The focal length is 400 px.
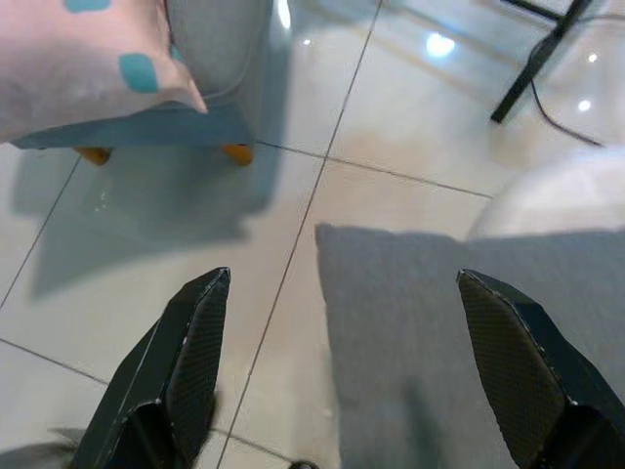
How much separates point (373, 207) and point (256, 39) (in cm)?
39.9

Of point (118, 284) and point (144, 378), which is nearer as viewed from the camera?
point (144, 378)

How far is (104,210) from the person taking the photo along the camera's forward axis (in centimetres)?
92.9

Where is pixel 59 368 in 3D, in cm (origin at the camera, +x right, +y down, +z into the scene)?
(-54.2, 30.2, 84.1)

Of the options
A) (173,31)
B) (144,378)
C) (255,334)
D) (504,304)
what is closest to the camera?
(144,378)

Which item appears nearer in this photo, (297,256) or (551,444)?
(551,444)

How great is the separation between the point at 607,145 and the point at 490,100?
0.246 m

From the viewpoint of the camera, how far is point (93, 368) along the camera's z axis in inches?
32.66

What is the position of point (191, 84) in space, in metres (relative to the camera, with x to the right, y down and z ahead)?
(-0.152, -0.182, 0.498)

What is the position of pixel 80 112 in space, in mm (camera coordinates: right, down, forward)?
(-284, -142, 482)

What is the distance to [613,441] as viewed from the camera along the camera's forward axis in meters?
0.064

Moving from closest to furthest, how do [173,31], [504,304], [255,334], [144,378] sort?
[144,378] < [504,304] < [173,31] < [255,334]

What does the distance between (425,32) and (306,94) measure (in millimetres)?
324

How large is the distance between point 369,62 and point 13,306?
1004mm

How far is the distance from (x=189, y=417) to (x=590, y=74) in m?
1.059

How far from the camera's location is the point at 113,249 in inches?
35.19

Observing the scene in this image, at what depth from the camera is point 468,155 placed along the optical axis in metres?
0.835

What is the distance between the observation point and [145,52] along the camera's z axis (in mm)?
436

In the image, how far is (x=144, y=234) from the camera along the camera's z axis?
2.931 feet

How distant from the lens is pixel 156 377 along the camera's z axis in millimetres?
70

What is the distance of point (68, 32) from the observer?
16.32 inches

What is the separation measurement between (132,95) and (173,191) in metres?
0.475

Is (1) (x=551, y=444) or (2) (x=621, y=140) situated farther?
(2) (x=621, y=140)
